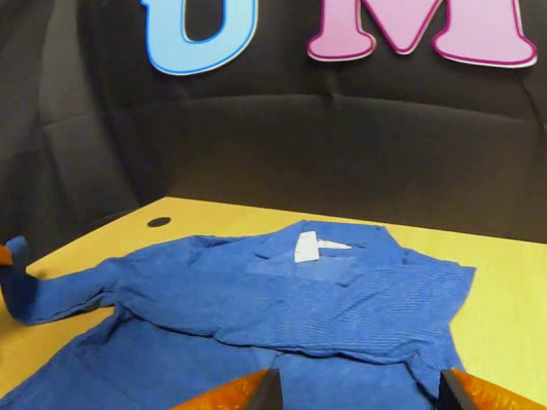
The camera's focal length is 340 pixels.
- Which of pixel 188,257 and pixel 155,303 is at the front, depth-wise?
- Pixel 155,303
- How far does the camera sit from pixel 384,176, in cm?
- 53.5cm
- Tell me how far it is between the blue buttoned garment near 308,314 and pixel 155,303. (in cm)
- 19.1cm
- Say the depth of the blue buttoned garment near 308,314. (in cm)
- 33.3cm
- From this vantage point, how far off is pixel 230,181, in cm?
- 71.9cm
